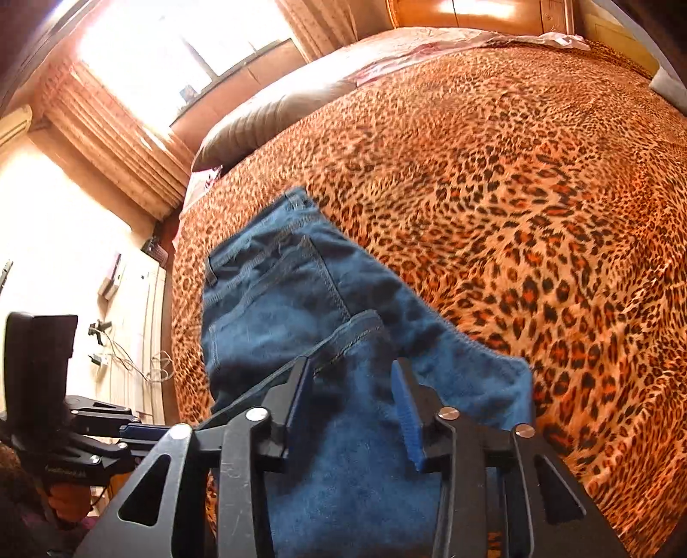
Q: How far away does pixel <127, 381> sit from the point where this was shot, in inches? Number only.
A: 46.1
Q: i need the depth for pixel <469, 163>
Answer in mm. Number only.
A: 276
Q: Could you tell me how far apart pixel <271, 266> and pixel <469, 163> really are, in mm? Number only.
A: 275
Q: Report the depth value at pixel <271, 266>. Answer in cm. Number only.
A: 28.6
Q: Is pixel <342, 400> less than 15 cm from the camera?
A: No.
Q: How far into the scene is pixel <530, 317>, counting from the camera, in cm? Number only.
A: 17.5
